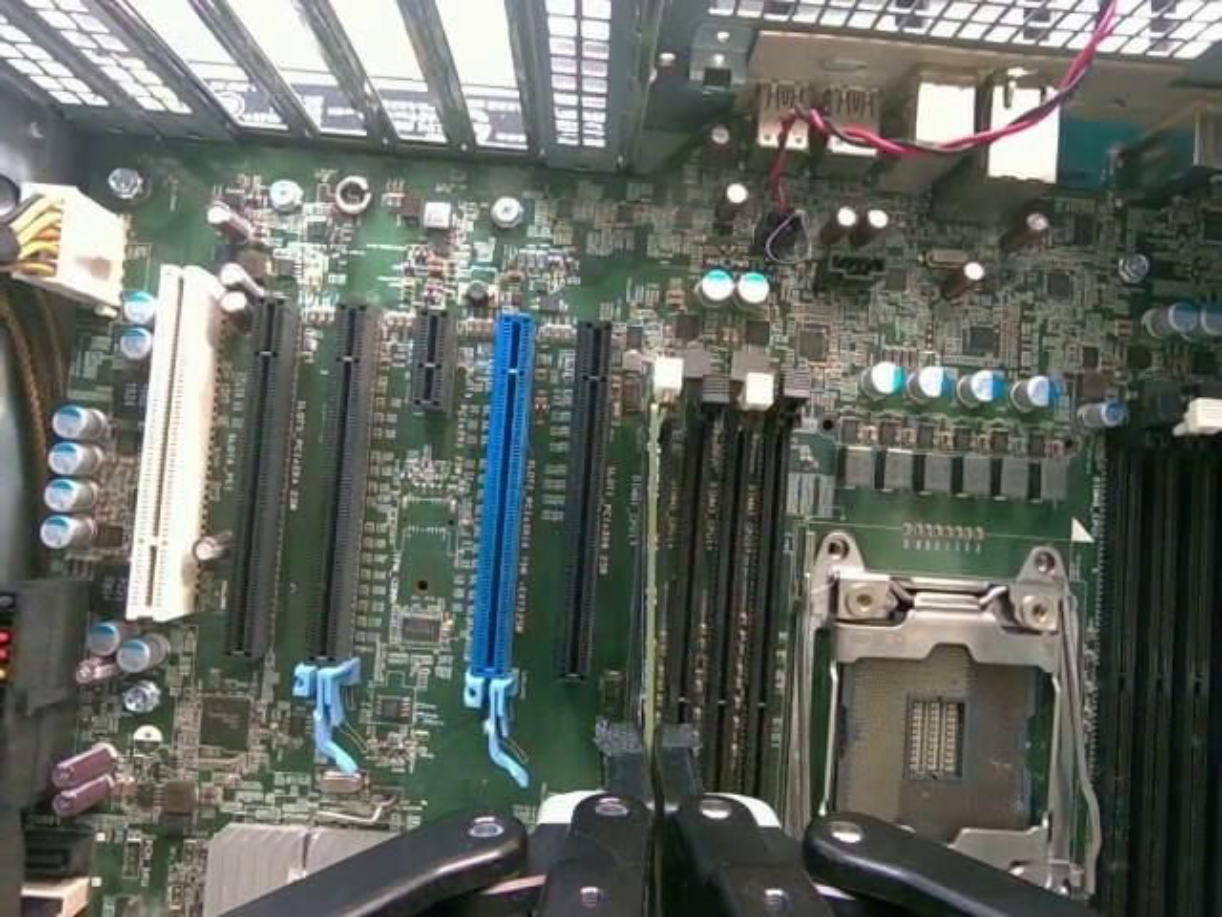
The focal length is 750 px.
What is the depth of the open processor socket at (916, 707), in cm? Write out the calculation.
Physical size ≈ 7.6 cm
Endpoints: (794, 699), (1082, 720)
Size in pixels = √((1082 − 794)² + (720 − 699)²) = 289 px
Depth = focal length × physical size ÷ size in pixels = 750 × 7.6 ÷ 289 = 19.7 cm
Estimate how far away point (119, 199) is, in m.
0.196
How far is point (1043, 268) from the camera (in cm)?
20.4
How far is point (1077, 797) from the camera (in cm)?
19.4
